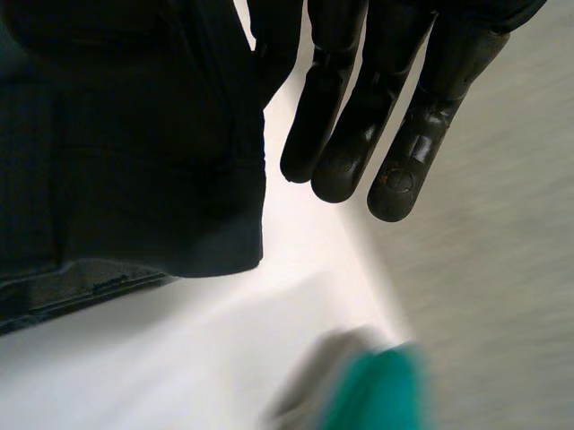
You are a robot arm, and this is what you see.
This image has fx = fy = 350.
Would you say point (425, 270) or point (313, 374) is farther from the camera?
Point (425, 270)
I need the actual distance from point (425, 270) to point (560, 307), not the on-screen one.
About 8in
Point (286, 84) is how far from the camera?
About 22in
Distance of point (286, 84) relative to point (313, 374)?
About 17in
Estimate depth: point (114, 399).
About 8in
